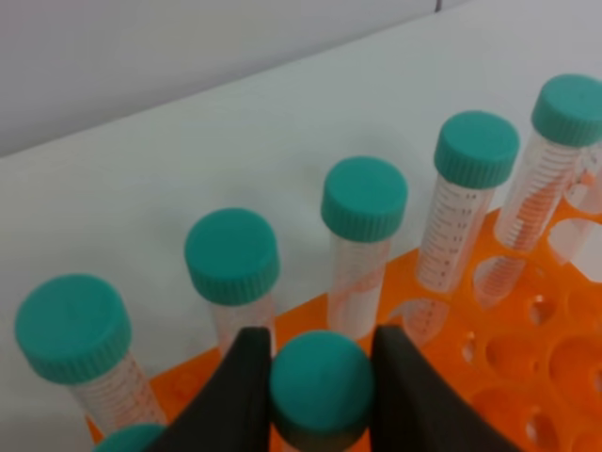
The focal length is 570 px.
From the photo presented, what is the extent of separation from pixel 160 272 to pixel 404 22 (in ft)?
0.834

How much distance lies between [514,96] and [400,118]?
0.240 ft

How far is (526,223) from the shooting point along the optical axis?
191mm

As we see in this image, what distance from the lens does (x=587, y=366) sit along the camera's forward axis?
206 mm

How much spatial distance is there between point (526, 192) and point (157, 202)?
7.04 inches

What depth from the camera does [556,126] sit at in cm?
15.4

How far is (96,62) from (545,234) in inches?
9.45

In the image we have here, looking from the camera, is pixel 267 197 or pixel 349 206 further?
pixel 267 197

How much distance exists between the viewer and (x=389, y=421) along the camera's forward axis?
102 mm

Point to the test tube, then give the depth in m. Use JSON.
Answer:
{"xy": [322, 386], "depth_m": 0.106}

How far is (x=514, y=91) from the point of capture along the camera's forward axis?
0.348 m

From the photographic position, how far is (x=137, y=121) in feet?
1.074

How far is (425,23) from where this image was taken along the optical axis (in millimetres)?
401

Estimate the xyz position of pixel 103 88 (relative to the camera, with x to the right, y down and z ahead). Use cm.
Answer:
(-11.3, -7.8, 32.1)

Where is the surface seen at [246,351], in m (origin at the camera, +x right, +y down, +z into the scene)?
(-0.011, 0.023, 0.107)

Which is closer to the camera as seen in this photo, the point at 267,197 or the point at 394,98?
the point at 267,197

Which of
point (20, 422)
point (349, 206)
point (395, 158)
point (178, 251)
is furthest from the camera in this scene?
point (395, 158)

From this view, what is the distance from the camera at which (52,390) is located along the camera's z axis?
0.728 ft
